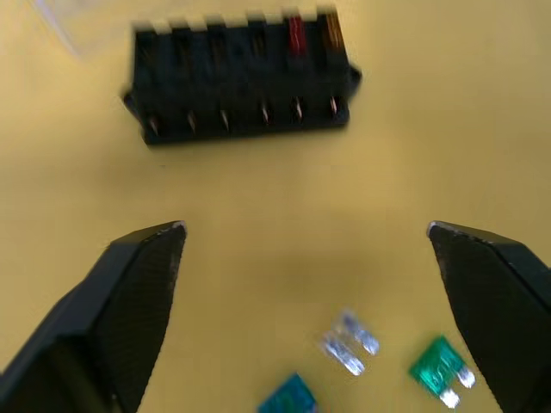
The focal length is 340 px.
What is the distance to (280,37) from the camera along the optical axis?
5.41 inches

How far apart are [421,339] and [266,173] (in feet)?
0.285

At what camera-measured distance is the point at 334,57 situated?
13.0cm

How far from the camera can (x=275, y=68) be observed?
0.432ft

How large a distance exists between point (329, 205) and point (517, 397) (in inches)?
3.39

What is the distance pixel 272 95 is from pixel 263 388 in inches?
4.21

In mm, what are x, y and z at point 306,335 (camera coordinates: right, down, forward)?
(11, 46, 118)

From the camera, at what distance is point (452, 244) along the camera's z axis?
0.088 metres

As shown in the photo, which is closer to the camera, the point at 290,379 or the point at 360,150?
the point at 290,379

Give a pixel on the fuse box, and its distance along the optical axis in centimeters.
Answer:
[242,82], 13.0 centimeters

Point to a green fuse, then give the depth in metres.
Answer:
[441,371], 0.112 metres

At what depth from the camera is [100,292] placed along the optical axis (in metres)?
0.061

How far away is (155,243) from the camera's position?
0.078 meters

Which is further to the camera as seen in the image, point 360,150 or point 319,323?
point 360,150

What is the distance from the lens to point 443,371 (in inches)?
4.41

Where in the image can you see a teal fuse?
[287,401]

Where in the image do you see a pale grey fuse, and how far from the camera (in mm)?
(342, 354), 116 mm

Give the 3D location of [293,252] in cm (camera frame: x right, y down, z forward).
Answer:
(0.7, 1.8, 12.8)

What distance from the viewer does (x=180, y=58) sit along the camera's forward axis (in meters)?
0.136

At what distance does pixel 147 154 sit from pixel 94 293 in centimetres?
10.3
